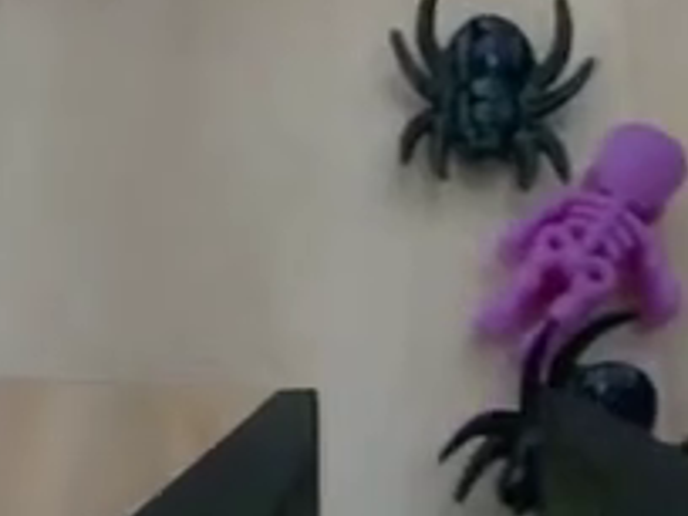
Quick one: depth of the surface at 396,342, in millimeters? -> 136
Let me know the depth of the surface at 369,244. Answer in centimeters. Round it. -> 14
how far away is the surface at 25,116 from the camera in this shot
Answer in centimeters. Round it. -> 15
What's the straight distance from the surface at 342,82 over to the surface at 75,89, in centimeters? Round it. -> 4
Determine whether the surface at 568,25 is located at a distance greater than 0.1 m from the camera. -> Yes.
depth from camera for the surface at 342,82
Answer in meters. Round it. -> 0.15
